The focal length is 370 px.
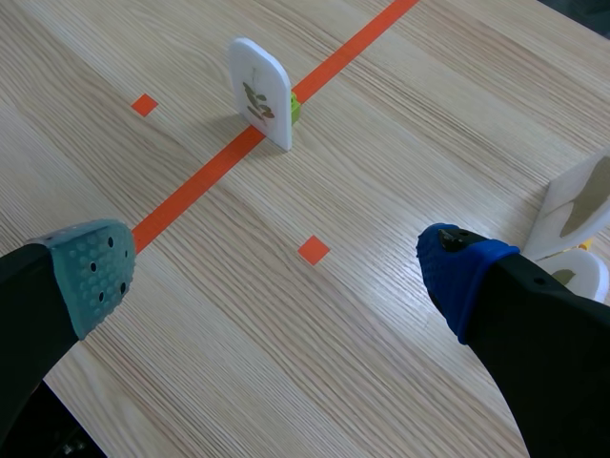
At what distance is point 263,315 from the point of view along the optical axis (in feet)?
0.967

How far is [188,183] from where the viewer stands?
0.331m

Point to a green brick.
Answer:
[293, 107]

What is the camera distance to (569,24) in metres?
0.414

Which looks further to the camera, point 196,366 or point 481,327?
point 196,366

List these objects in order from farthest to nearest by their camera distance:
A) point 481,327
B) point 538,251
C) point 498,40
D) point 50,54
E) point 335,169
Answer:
point 498,40, point 50,54, point 335,169, point 538,251, point 481,327

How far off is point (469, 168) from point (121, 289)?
32.3 centimetres

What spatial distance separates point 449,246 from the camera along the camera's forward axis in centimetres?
10.0

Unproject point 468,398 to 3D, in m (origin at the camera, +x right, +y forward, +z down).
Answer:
(0.119, 0.279, 0.129)

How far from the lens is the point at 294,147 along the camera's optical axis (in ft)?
1.140

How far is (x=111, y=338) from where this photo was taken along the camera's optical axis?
0.931 ft

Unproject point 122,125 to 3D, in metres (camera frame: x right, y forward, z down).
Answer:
(-0.177, 0.349, -0.096)

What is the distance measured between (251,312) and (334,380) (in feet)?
0.269

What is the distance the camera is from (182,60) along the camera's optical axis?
1.238 feet

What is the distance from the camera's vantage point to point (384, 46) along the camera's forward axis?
394 mm

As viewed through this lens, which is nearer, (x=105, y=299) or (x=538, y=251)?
(x=105, y=299)

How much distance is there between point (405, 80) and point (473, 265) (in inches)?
13.17

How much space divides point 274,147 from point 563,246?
0.246m
